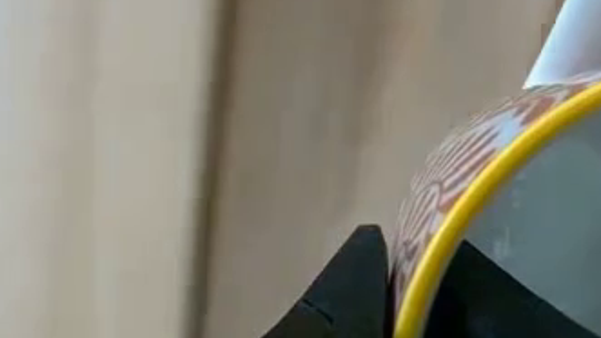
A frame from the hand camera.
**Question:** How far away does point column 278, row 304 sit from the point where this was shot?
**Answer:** 0.297 m

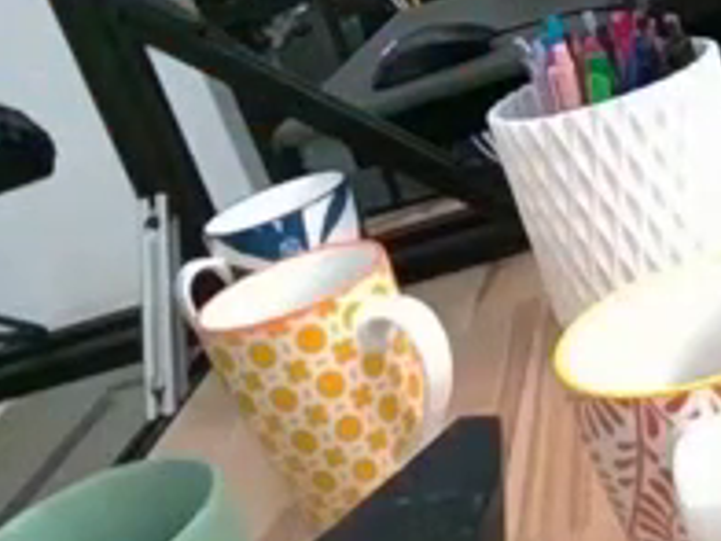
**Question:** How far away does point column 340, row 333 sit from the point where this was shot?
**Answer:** 0.478 m

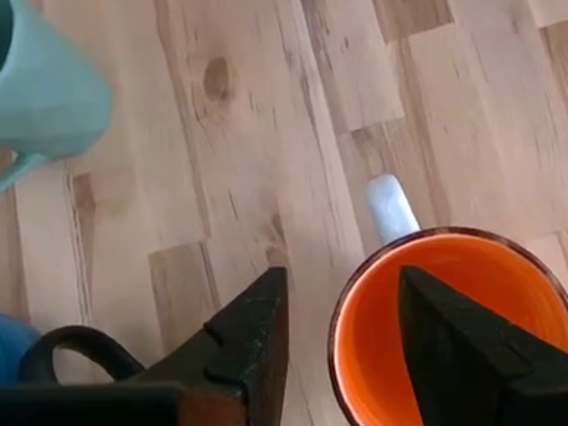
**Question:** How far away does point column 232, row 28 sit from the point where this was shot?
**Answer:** 0.316 m

